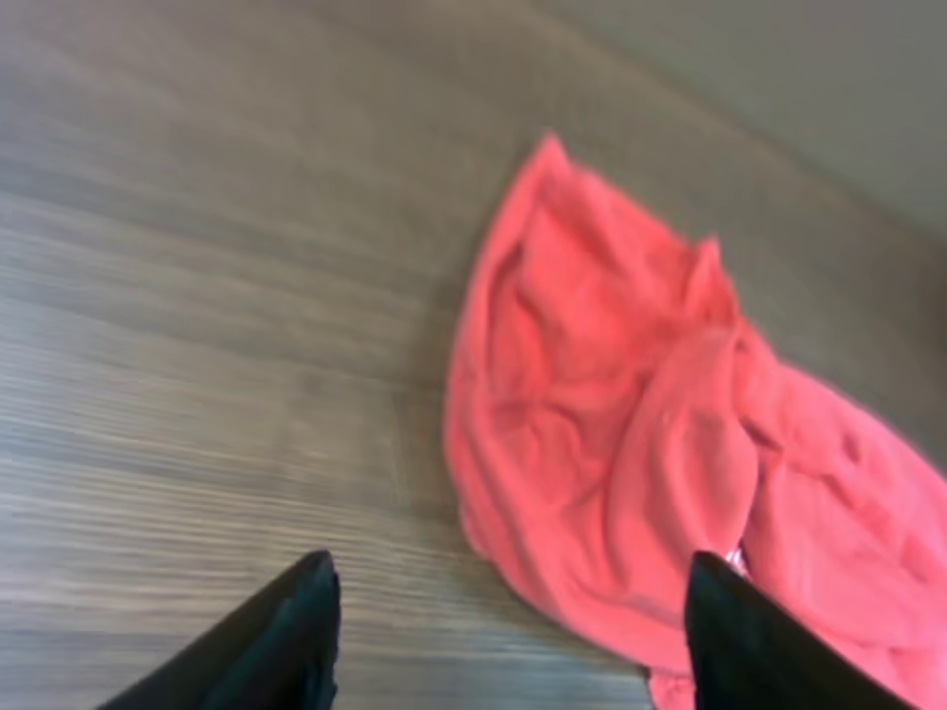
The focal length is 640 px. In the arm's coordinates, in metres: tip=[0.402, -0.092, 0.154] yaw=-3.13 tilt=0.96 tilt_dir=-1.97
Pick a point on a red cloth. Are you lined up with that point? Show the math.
Red cloth: at (650, 446)
Where the gripper would land if it went straight down: (281, 603)
Error right in the image ~ 0.124 m
Error up in the image ~ 0.062 m
Image right, in the arm's axes = (cos(yaw), sin(yaw)) = (cos(-3.13), sin(-3.13)) = (-1.000, -0.012)
Image up, in the arm's axes = (-sin(yaw), cos(yaw)) = (0.012, -1.000)
Move = error right * image right + error up * image up = 0.124 * (-1.000, -0.012) + 0.062 * (0.012, -1.000) = (-0.123, -0.063) m
Target = tip + move = (0.402, -0.092) + (-0.123, -0.063) = (0.279, -0.155) m
Length of the move = sqrt((-0.123)**2 + (-0.063)**2) = 0.138 m
Lined up (within 0.02 m)? 0.138 >= 0.02, so no
